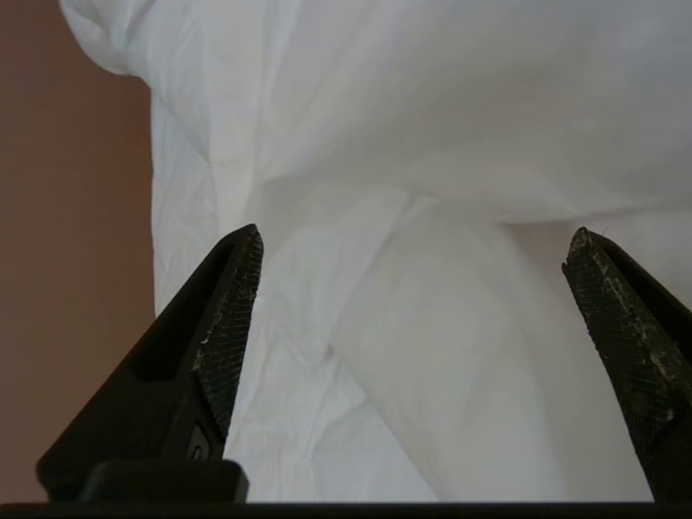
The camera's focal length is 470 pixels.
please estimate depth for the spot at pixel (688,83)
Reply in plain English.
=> Somewhere near 20.0 cm.
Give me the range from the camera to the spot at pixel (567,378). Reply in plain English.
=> Its depth is about 22.7 cm.
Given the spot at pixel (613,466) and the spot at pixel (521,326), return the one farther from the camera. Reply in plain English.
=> The spot at pixel (521,326) is the more distant one.
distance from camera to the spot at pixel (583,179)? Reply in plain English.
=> Roughly 23.2 cm.
